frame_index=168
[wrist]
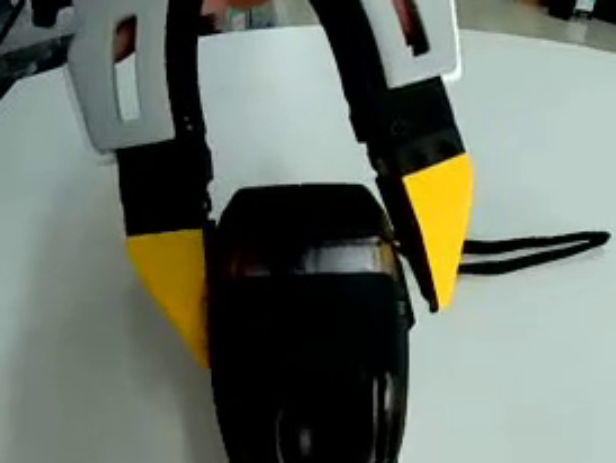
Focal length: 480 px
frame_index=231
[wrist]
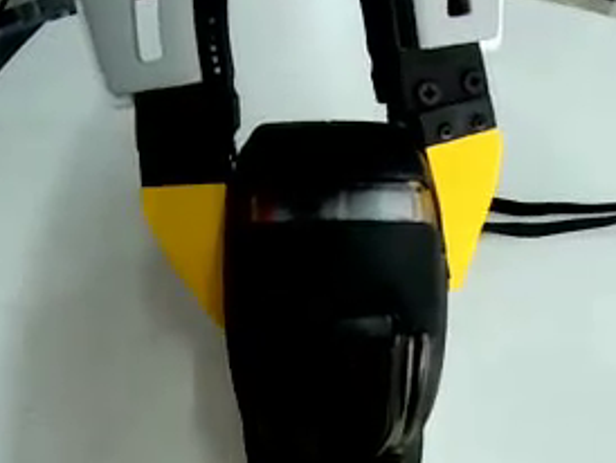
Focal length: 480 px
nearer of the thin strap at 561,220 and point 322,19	The thin strap at 561,220.
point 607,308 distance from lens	0.166 metres.
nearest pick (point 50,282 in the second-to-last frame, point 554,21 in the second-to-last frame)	Point 50,282 in the second-to-last frame.
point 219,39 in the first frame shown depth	0.451 metres.
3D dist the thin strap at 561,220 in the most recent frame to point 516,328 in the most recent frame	0.066 metres.
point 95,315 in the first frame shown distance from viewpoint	0.191 metres.
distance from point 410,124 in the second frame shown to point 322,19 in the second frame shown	0.289 metres.
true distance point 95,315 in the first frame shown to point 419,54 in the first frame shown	0.163 metres.
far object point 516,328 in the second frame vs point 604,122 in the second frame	Point 604,122 in the second frame.
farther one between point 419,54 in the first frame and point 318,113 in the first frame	Point 318,113 in the first frame.
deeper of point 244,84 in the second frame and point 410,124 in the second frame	Point 244,84 in the second frame.
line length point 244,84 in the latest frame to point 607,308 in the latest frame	0.233 metres.
